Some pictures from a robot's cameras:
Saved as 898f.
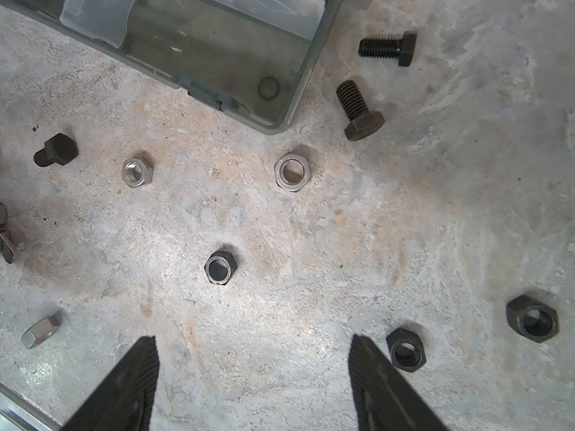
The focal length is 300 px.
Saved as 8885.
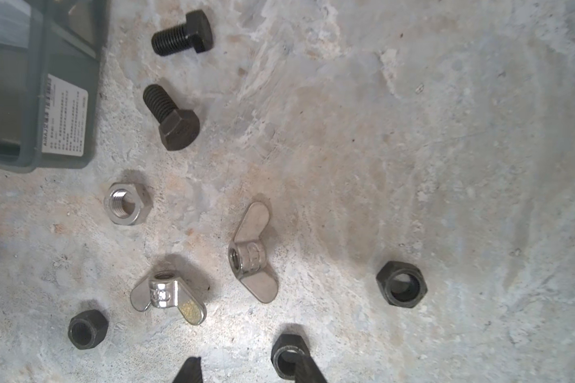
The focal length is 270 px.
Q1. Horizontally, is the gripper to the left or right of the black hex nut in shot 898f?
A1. left

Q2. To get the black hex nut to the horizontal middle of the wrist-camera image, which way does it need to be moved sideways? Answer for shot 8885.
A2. left

